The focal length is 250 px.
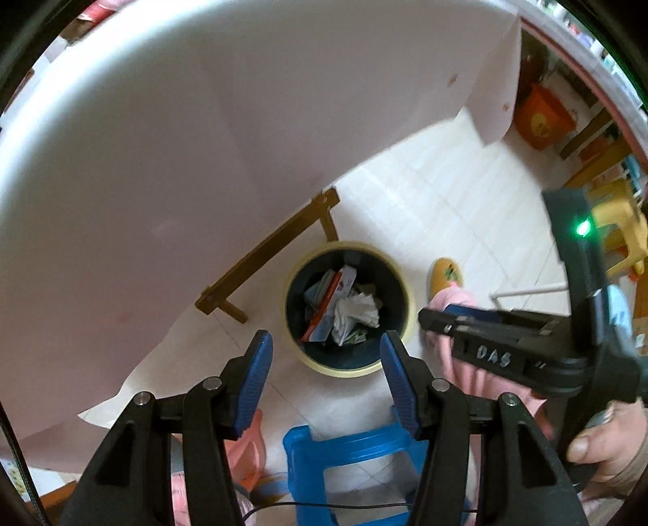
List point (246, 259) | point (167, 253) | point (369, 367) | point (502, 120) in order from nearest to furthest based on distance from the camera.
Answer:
point (167, 253)
point (502, 120)
point (369, 367)
point (246, 259)

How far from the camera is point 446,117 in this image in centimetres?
20.4

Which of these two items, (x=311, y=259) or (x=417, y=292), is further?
(x=417, y=292)

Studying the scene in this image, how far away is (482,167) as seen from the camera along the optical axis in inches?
30.38

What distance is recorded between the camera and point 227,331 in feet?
2.101

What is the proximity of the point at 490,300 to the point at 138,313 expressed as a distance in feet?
2.784

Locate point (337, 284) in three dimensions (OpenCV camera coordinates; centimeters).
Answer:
(2.9, 2.3, 52.2)

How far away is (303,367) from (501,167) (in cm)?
107.4

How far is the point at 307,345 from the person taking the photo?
484mm

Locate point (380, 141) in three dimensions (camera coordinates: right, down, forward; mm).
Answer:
(42, -97, 162)

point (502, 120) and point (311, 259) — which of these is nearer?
point (502, 120)

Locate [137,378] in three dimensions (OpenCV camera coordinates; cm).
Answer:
(-60.7, 34.4, 59.3)

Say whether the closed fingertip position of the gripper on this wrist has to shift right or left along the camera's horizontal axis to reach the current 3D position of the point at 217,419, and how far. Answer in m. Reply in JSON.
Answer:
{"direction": "left", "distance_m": 0.032}

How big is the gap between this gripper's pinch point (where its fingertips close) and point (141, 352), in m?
0.145

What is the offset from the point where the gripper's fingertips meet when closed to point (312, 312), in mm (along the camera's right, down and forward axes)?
(-24, 57, 444)

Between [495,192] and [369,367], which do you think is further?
[495,192]

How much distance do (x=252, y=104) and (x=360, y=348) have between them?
528 millimetres

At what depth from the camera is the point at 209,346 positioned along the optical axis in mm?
630

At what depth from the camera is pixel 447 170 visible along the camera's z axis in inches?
29.80

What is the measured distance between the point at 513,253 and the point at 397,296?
1.968 ft

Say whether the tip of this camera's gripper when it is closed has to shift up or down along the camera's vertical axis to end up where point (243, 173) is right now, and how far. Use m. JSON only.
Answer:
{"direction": "up", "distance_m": 0.077}

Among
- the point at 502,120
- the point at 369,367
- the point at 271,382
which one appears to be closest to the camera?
the point at 502,120

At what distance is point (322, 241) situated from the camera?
70.1 centimetres

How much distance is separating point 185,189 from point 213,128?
0.083 feet

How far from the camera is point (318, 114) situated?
9.4cm

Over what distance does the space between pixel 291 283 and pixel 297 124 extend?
350 millimetres

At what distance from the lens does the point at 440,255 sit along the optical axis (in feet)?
2.272
